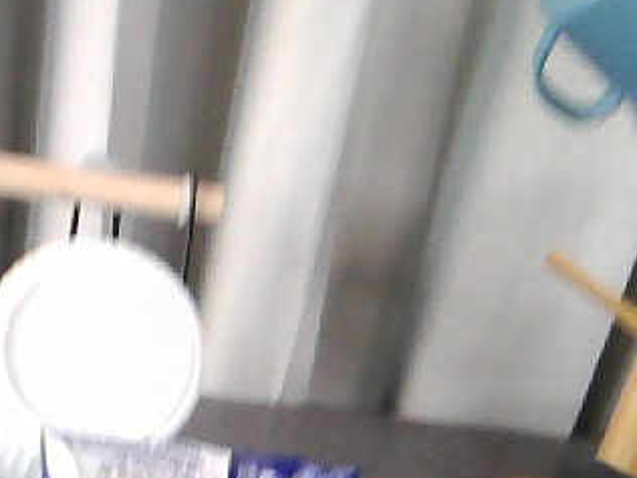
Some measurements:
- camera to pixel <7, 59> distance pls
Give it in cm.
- 49.5 cm from the camera.
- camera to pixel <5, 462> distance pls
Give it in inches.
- Close to 13.4 in.
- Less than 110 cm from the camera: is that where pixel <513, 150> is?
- yes
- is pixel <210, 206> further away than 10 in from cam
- yes
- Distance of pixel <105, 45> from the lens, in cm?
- Its depth is about 47.0 cm.
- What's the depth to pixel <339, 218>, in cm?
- 54.7 cm from the camera.
